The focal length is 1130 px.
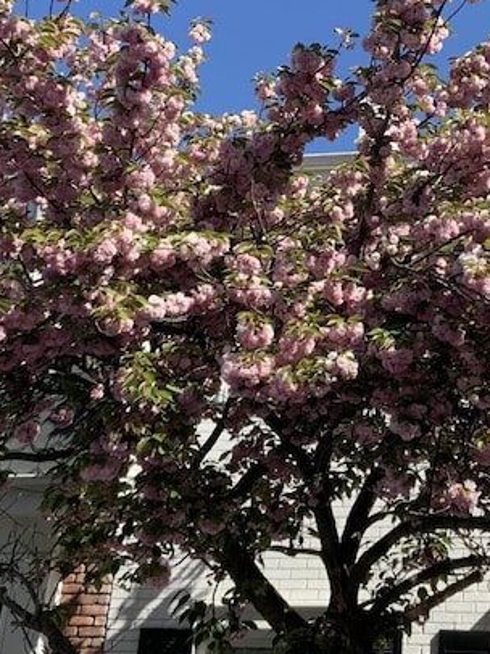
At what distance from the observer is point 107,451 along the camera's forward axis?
224 inches

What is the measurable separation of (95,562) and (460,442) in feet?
8.05

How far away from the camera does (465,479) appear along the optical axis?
20.7ft

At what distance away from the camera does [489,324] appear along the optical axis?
5.60 metres

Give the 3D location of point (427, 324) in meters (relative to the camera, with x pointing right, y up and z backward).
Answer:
(0.90, 0.01, -5.53)

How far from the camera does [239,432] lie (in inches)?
266

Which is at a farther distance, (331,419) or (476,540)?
(476,540)

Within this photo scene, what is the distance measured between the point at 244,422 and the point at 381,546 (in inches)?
44.1

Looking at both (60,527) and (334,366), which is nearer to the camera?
(334,366)

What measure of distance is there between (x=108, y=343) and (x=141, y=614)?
425 cm

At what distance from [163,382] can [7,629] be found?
4.76 meters

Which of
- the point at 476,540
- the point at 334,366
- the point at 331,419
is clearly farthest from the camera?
the point at 476,540

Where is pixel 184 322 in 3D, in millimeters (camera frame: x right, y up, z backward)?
(-314, 20, -5874)

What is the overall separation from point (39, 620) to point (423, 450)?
230 cm

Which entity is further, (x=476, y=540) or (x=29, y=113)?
(x=476, y=540)

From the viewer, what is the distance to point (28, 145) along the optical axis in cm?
592

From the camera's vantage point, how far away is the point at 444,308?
217 inches

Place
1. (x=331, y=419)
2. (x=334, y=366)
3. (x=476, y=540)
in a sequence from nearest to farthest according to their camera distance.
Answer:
(x=334, y=366) < (x=331, y=419) < (x=476, y=540)

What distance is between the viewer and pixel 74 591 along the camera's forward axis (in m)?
9.47

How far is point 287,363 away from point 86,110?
6.84 feet

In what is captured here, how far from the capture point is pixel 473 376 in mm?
5596

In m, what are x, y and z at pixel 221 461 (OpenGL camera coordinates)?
(-0.16, -0.94, -7.84)

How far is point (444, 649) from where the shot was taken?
27.9 feet
